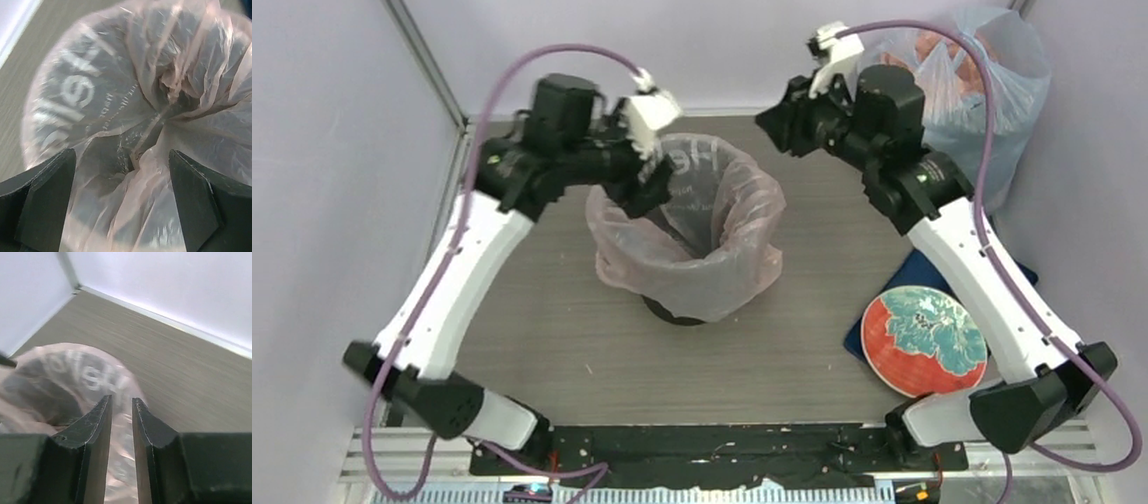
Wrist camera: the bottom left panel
Input: Compared with the bag at (55, 383), is the surface at (31, 312) farther from the camera?
A. Yes
B. No
Output: A
Input: What's farther from the viewpoint: the surface at (166, 333) or the surface at (55, 415)?
A. the surface at (166, 333)
B. the surface at (55, 415)
Output: A
Input: What's the distance from my viewpoint to the surface at (174, 270)?
A. 44 inches
B. 91 inches
C. 21 inches
Output: C
Input: Determine whether the surface at (67, 319) is located at a distance greater than 20 inches from the camera.
A. Yes
B. No
Output: A
Input: Tell me the distance from the viewpoint to the surface at (133, 366).
A. 45 inches
B. 82 inches
C. 24 inches
Output: C
Input: distance from the bag at (55, 383) to the surface at (55, 415)? No need to be exact.
Output: 3 inches.
